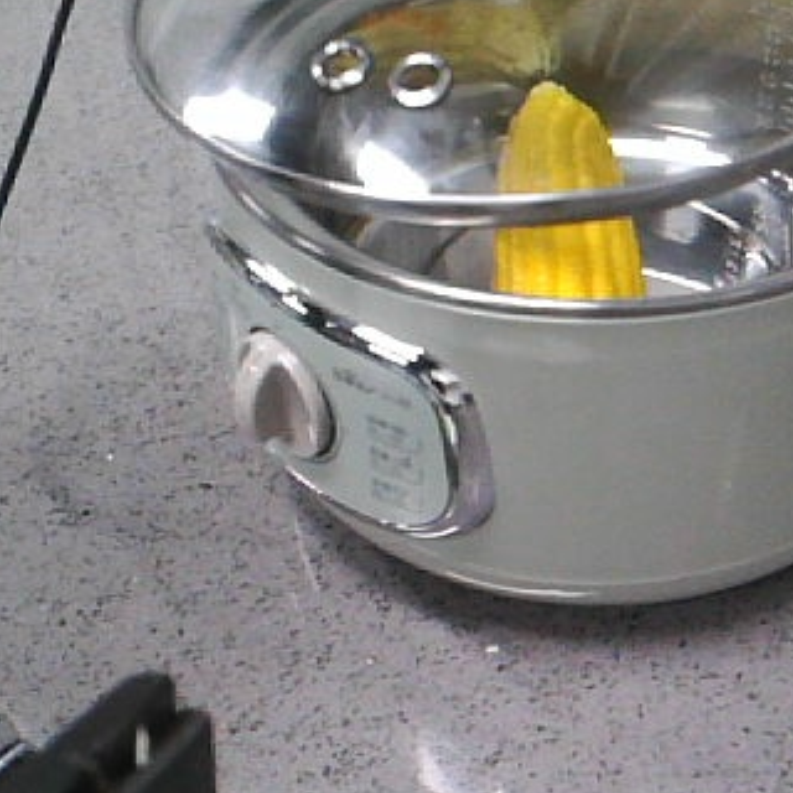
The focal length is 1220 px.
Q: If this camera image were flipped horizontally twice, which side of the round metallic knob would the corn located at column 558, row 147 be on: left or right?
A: right
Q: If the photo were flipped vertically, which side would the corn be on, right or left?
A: right
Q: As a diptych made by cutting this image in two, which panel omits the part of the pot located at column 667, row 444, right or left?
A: left
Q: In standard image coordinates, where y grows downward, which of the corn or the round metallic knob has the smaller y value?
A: the corn
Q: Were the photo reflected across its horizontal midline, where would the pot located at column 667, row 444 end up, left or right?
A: right
